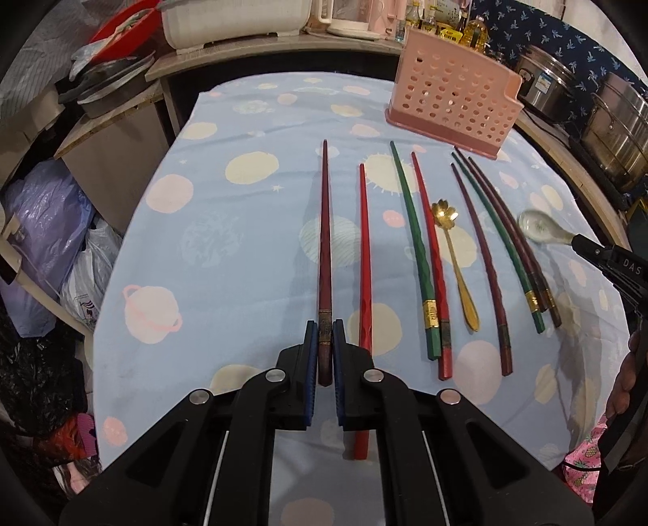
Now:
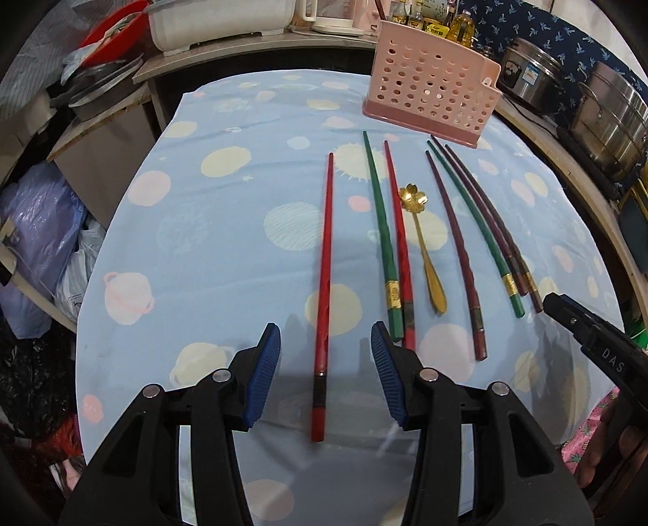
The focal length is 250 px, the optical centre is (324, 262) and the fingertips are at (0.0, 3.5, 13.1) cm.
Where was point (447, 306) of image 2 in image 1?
[479, 323]
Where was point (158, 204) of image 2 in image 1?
[180, 211]
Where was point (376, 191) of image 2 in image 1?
[409, 206]
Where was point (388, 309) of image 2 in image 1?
[426, 329]
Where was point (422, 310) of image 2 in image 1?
[457, 329]
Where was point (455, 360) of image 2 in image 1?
[485, 376]
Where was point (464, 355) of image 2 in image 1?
[493, 372]
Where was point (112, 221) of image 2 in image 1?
[129, 228]
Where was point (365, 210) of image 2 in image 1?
[399, 226]
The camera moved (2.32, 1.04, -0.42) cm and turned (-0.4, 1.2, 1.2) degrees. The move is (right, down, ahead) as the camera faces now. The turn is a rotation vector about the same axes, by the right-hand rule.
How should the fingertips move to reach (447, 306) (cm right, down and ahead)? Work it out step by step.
Match in image 1: (479, 323)
Lens distortion: too large to triangulate
Depth by eye ≈ 16.2 cm
Right of the camera ≈ 8.8 cm
Down from the camera ≈ 3.1 cm
From the fingertips = (right, down, depth) - fingertips = (8.8, 3.1, 16.2) - (0.0, 3.5, 13.1) = (8.8, -0.4, 3.1) cm
Would closing now pinch that exact spot? no
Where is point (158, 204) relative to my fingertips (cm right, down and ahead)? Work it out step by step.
Match in image 1: (180, 211)
Lens distortion: too large to triangulate
Depth by eye ≈ 18.4 cm
Right of the camera ≈ -15.0 cm
Down from the camera ≈ -5.3 cm
From the fingertips = (right, down, depth) - fingertips = (-15.0, -5.3, 18.4) - (0.0, 3.5, 13.1) = (-15.0, -8.8, 5.3) cm
Would closing now pinch that exact spot? no
